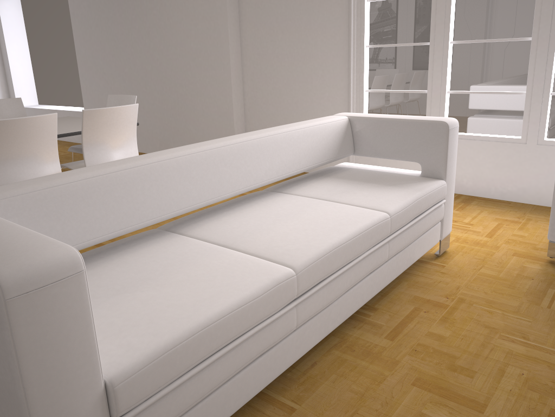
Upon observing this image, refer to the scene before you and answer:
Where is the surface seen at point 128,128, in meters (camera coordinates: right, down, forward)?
(-1.17, -0.54, 3.77)

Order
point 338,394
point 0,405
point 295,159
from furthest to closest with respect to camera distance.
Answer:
point 295,159, point 338,394, point 0,405

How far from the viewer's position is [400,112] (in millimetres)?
4519

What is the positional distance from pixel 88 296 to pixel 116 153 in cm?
283

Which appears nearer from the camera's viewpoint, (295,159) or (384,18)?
(295,159)

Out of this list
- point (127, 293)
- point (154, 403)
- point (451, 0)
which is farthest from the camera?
point (451, 0)

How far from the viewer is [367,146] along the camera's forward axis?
3097mm

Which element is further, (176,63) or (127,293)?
(176,63)

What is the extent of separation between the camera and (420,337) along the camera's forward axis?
217 cm

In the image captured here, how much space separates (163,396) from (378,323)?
49.9 inches

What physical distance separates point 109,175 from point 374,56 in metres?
3.38

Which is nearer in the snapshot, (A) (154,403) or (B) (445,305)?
(A) (154,403)

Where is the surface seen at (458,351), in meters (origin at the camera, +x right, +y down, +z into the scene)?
(0.78, 0.66, 2.06)

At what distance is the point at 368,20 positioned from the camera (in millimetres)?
4496

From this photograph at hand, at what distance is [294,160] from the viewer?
8.71 ft

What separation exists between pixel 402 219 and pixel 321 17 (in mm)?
3022

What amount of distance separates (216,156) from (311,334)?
90 centimetres

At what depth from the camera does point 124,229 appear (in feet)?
6.06

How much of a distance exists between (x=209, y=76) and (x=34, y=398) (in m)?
4.99

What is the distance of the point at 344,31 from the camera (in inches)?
182

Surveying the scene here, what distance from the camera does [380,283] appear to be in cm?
232

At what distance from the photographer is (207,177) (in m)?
2.17

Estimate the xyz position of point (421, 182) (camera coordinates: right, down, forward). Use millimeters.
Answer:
(821, -90, 2743)
